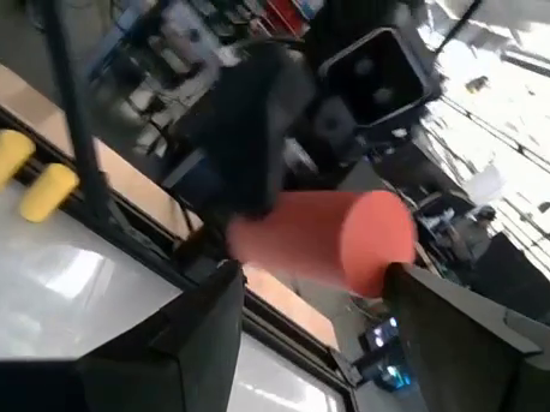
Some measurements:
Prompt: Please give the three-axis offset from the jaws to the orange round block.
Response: Right 0.005 metres; up 0.015 metres; back 0.003 metres

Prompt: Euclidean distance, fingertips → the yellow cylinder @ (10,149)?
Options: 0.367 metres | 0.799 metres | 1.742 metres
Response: 0.367 metres

